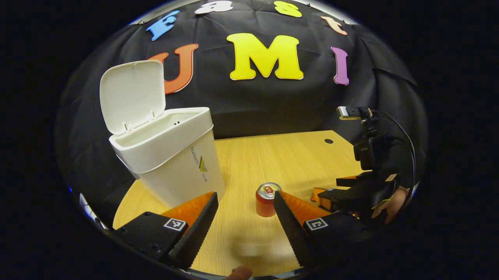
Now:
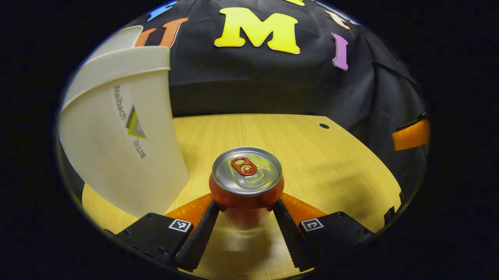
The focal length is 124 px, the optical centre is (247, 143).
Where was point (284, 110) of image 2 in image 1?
[293, 130]
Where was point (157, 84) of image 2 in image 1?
[209, 138]
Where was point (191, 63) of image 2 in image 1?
[213, 96]
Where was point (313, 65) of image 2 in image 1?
[316, 87]
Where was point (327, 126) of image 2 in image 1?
[331, 141]
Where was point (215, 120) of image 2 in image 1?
[237, 143]
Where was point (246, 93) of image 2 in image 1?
[262, 119]
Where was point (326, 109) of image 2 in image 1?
[333, 122]
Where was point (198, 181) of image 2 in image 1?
[233, 192]
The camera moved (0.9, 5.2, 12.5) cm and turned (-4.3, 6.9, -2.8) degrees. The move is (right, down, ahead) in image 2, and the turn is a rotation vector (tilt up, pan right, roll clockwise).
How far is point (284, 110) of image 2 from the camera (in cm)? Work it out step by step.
Match in image 1: (293, 130)
Lens distortion: too large to triangulate
Depth ≈ 55.7 cm
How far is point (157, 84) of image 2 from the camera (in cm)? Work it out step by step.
Match in image 1: (209, 138)
Lens distortion: too large to triangulate
Depth ≈ 11.3 cm
